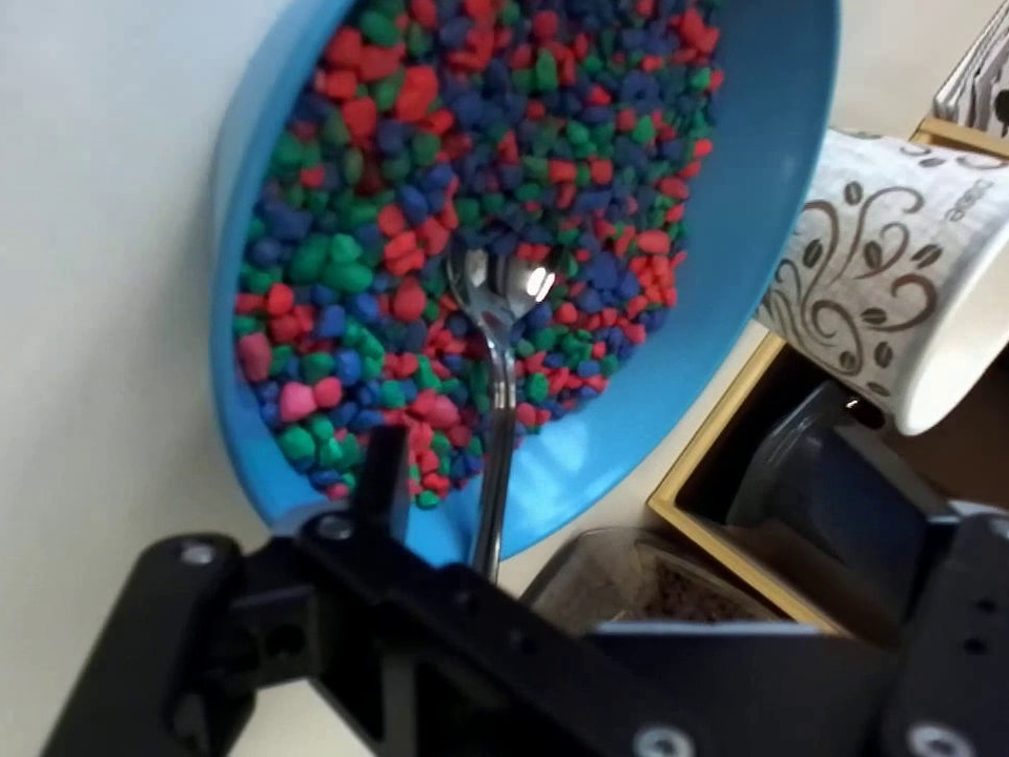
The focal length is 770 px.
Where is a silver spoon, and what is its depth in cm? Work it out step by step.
Pixel: (499, 285)
Edge pixels: (500, 257), (500, 540)
Apparent size = 540 - 257 = 283 px
Actual size ≈ 7.4 cm
Depth = focal length · actual size / apparent size = 770 · 7.4 / 283 = 20.1 cm
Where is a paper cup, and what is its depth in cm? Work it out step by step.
Pixel: (934, 232)
Edge pixels: (867, 397), (962, 152)
Apparent size = √((962 - 867)² + (397 - 152)²) = 263 px
Actual size ≈ 7.5 cm
Depth = focal length · actual size / apparent size = 770 · 7.5 / 263 = 22.0 cm
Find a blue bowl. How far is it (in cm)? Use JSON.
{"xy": [780, 33], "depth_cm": 19.0}
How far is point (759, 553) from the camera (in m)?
0.476
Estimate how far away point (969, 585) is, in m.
0.095
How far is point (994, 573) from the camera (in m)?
0.100
